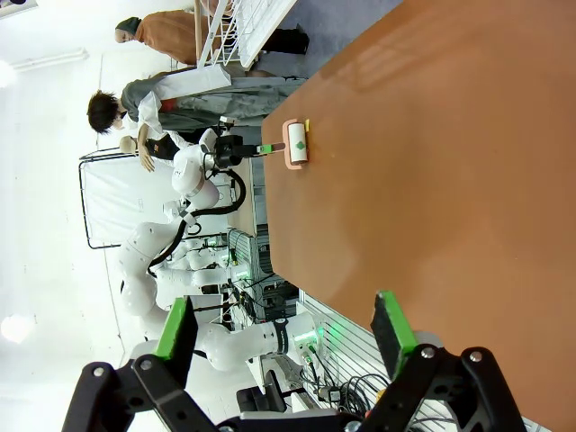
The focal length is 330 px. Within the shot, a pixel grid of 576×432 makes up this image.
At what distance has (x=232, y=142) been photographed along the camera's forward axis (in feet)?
3.117

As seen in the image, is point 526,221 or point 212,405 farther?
point 212,405

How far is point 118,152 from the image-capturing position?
275.7 centimetres

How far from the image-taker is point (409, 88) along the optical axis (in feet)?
1.577

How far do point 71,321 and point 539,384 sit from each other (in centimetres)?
345.9

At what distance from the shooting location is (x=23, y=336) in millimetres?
2401

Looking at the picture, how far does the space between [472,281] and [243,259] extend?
81.07 inches

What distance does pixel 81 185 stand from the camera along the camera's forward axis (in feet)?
8.662

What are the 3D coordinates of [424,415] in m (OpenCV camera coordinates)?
(0.298, 0.424, 0.585)

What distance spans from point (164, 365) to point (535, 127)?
0.396 metres

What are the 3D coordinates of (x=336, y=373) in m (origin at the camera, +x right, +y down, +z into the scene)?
(0.159, 0.503, 1.002)

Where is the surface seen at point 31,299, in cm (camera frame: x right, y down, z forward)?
(-256.3, 76.5, 245.4)

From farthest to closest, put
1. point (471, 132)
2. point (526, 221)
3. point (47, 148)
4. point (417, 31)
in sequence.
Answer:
point (47, 148) → point (417, 31) → point (471, 132) → point (526, 221)

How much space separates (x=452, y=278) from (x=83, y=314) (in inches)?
128.02

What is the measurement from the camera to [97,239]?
8.911ft

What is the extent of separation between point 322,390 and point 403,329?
108.0 centimetres

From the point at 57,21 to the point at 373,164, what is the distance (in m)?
3.461

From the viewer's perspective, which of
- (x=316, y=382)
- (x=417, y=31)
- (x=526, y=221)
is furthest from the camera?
(x=316, y=382)

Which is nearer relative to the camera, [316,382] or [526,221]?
[526,221]

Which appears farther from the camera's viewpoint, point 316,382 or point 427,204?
point 316,382

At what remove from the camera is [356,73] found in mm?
631

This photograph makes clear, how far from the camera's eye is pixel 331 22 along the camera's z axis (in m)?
1.920

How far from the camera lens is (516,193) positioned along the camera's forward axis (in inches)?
12.44
